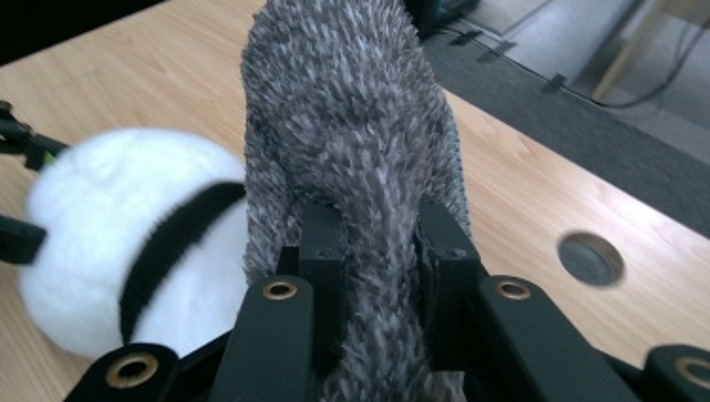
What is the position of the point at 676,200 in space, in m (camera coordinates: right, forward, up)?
(0.924, 1.216, 0.003)

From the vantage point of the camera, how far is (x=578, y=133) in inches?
53.34

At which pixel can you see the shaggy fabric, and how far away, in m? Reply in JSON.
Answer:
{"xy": [355, 145], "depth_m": 0.095}

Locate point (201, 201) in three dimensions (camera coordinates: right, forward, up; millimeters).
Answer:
(-76, 200, 0)

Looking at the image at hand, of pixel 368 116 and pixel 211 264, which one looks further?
pixel 211 264

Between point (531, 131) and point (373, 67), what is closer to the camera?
point (373, 67)

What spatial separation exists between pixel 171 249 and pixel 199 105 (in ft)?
0.820

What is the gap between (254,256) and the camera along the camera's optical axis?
103 mm

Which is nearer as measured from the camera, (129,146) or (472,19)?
(129,146)

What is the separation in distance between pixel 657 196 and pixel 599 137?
0.817 ft

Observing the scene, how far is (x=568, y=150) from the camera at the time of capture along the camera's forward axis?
1.304 m

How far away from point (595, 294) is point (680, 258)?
0.085 m

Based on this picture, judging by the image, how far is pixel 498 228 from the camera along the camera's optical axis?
333 mm

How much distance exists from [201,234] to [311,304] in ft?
0.456

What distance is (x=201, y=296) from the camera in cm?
17.9

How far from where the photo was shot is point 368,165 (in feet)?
0.305

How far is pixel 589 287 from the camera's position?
308mm

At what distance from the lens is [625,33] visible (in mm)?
1433
